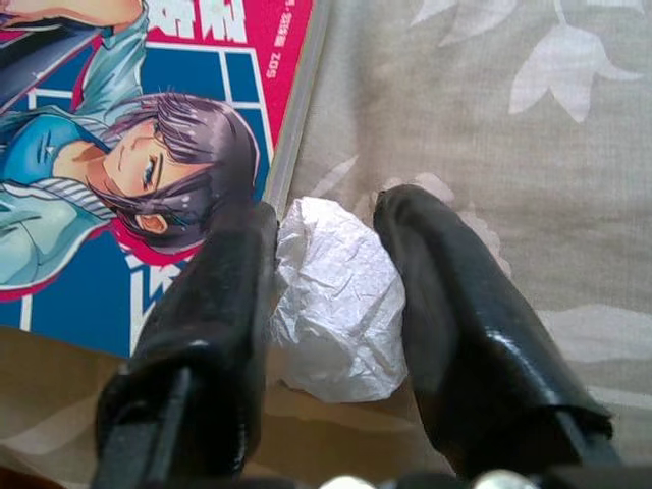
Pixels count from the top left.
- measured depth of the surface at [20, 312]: 4.7 in
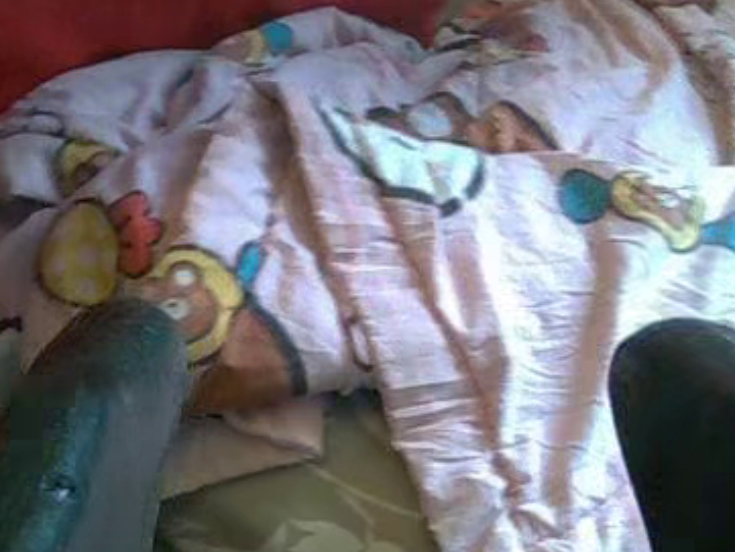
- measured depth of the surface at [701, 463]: 3.2 in
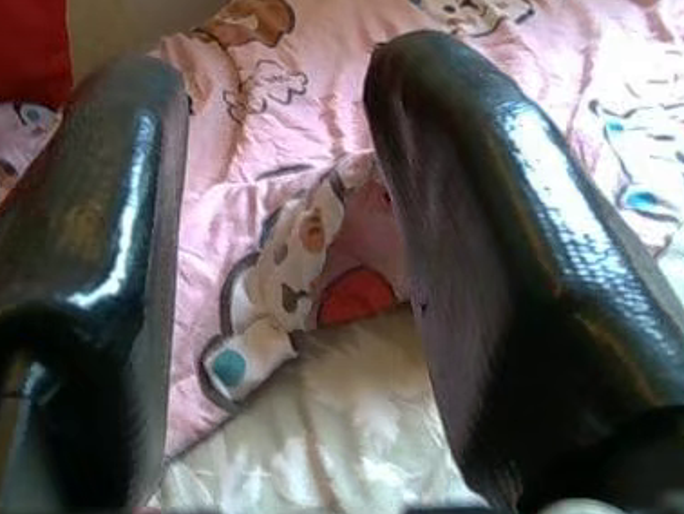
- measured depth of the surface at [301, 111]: 31.5 in
